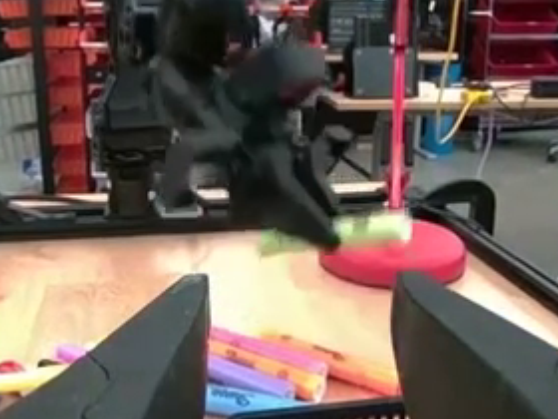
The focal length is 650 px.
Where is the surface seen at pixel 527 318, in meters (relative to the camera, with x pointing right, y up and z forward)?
(0.207, -0.091, 0.560)

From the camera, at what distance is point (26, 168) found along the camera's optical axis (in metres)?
2.710

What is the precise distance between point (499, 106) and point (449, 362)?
2.518 m

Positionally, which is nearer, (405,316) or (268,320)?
(405,316)

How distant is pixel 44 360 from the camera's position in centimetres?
46.8

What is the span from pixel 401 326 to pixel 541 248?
3.018 meters

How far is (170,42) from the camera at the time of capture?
1.478 ft

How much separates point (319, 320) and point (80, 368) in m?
0.492

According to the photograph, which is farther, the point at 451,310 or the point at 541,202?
the point at 541,202

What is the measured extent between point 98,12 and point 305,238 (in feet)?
6.860

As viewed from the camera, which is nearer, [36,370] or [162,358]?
[162,358]

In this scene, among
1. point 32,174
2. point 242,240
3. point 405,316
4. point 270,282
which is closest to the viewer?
point 405,316

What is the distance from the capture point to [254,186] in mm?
422

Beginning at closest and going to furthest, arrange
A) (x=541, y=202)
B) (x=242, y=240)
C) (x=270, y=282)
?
(x=270, y=282)
(x=242, y=240)
(x=541, y=202)

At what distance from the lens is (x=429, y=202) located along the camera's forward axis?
0.789 meters

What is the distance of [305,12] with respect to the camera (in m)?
2.290

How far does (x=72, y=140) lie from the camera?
2.482 meters

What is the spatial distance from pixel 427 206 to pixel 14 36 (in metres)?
2.210

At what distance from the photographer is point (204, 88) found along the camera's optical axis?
0.458m

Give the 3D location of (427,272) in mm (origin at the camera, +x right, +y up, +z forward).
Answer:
(138, -58, 620)

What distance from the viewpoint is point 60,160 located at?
253.5 centimetres

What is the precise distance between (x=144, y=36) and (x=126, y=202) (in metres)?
0.282

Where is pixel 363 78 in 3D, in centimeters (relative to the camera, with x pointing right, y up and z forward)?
(30.2, 47.5, 234.5)
